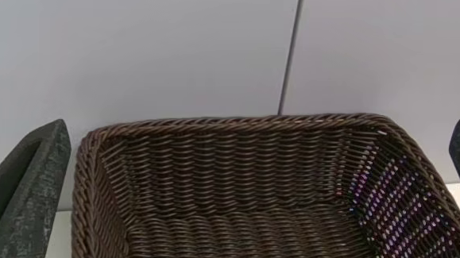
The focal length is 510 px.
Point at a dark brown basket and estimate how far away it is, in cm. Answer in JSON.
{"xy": [268, 227], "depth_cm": 50.3}
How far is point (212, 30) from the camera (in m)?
0.414
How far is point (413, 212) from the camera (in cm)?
44.8
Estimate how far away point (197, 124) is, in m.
0.459
